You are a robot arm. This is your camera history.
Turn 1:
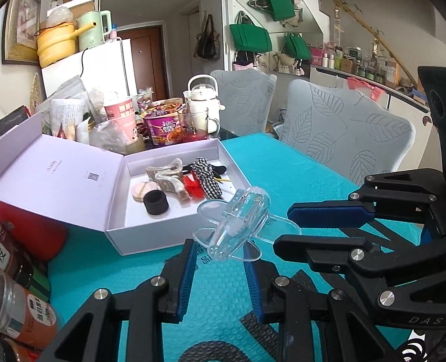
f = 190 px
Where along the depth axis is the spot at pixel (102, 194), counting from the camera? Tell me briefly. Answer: Close to 25.8 cm.
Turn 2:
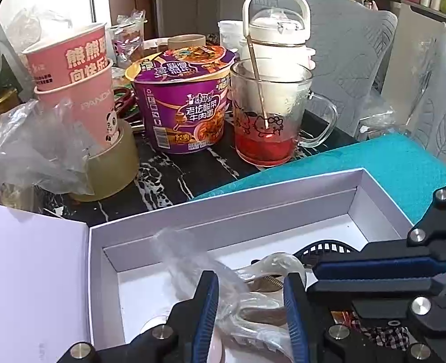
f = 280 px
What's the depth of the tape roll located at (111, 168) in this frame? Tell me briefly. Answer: Roughly 28.1 cm.
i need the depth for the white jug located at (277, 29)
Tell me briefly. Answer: Its depth is about 30.6 cm.
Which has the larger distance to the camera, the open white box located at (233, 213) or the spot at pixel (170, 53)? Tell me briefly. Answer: The spot at pixel (170, 53) is the farther one.
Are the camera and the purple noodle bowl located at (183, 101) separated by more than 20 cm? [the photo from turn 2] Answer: yes
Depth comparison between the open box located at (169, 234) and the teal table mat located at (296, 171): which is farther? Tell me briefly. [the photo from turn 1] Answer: That's the teal table mat.
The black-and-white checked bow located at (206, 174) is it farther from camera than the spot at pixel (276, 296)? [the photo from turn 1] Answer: yes
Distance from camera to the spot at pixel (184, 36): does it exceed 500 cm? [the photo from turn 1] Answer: no
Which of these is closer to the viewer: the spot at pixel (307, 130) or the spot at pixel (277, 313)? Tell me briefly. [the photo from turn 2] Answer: The spot at pixel (277, 313) is nearer the lens.
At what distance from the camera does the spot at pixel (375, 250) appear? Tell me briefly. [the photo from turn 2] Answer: 9.7 cm or so.
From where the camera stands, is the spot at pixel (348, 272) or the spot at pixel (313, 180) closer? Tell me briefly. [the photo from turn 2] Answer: The spot at pixel (348, 272).
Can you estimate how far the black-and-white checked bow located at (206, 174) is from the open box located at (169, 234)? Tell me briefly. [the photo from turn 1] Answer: Roughly 12.9 cm.
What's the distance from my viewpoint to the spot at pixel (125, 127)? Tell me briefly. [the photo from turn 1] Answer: Approximately 45.3 cm.
